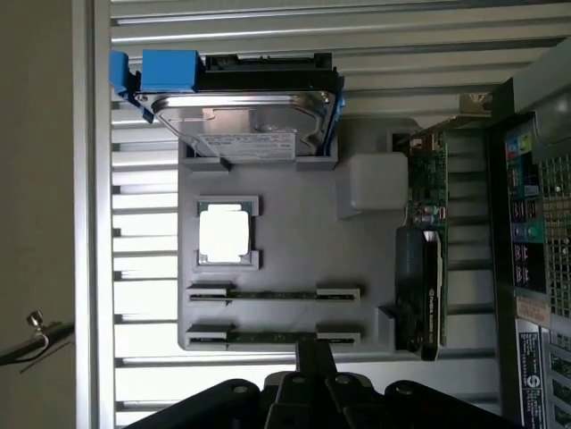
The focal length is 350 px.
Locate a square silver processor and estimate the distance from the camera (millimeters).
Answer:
[223,234], 301 millimeters

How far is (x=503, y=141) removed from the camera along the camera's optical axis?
300 millimetres

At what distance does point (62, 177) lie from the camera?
121.6 cm

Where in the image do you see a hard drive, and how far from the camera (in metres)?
(244, 112), 0.182 metres

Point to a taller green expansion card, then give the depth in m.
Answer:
(426, 232), 0.242 m

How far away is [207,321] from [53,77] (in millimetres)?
1339

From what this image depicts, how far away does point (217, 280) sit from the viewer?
31.2cm

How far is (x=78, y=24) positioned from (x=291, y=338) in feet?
1.164

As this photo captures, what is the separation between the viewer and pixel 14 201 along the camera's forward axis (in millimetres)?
1227

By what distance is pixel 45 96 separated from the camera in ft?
4.068

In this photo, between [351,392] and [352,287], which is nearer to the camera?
[351,392]

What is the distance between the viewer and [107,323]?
0.323m

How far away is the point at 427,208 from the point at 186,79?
0.177 meters

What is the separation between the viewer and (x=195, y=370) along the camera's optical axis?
1.046 feet

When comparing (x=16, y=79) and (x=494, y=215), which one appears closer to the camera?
(x=494, y=215)

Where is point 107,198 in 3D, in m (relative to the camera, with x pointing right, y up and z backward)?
(-0.167, 0.019, -0.328)

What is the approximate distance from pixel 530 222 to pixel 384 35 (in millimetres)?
209

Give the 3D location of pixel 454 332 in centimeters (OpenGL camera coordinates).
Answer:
(15.2, -10.1, -31.1)

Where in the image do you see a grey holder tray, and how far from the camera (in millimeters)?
(295,241), 312 millimeters

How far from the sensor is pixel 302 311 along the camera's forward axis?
0.309m
